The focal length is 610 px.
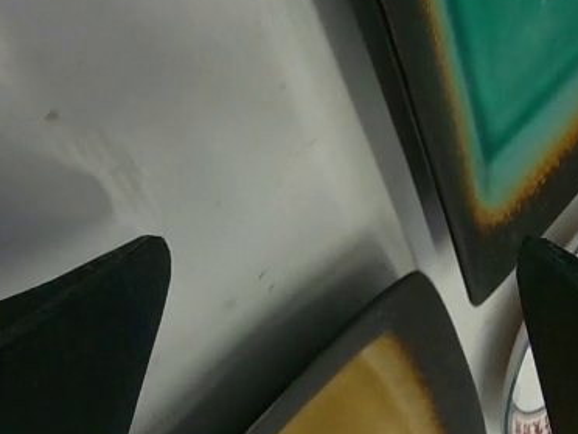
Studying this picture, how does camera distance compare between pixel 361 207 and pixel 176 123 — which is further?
pixel 361 207

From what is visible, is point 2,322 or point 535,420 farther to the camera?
point 535,420

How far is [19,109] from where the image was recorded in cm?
13.8

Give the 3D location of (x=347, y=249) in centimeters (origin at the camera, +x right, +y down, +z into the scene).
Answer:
(2.2, 1.2, 22.2)

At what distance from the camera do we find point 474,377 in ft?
1.076

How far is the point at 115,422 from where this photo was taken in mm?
126

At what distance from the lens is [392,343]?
0.763ft

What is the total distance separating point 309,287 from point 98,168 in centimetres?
9.1

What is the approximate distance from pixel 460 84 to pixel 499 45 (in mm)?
25

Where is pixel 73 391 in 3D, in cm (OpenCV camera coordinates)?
(-3.6, 2.9, 10.8)

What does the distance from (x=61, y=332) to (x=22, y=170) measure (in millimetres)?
54

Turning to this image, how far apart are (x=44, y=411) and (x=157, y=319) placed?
5.2 centimetres

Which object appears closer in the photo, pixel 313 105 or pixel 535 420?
pixel 313 105

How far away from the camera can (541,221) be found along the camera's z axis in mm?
266

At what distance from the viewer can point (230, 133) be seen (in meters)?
0.172

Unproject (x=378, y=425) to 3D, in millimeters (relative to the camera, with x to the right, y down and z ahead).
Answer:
(40, 93, 272)

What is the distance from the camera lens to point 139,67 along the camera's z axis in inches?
5.88

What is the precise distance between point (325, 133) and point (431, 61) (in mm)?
41

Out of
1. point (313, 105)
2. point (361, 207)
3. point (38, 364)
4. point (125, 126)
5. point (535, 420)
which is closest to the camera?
point (38, 364)

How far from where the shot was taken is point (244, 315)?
203 millimetres

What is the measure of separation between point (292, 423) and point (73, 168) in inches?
5.18

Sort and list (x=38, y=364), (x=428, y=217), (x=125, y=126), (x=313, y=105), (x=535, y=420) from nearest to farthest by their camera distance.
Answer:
(x=38, y=364)
(x=125, y=126)
(x=313, y=105)
(x=428, y=217)
(x=535, y=420)

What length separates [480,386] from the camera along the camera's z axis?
337 mm
